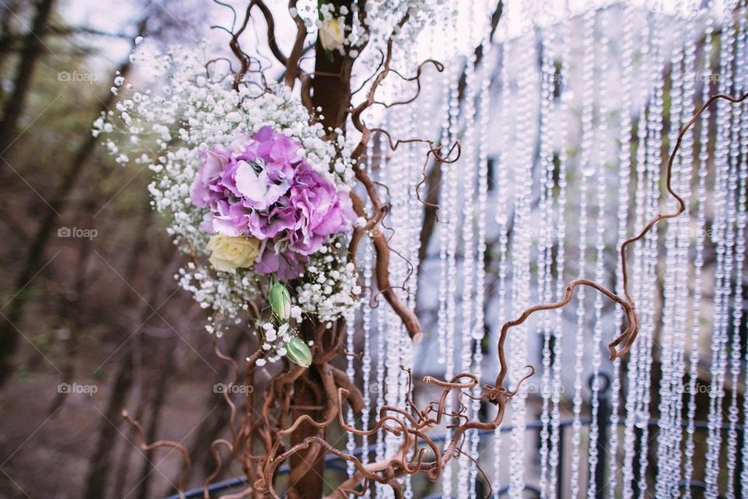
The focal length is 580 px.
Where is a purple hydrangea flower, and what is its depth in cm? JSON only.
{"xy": [271, 201], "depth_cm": 56.2}
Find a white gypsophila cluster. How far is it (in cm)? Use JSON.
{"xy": [195, 129], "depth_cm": 61.9}
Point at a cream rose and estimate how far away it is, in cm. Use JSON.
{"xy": [232, 252], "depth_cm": 58.3}
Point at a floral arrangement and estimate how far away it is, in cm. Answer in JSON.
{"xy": [243, 196], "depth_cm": 56.6}
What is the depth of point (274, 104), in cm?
62.1
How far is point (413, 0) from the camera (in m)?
0.64
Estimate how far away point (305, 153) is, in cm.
60.0
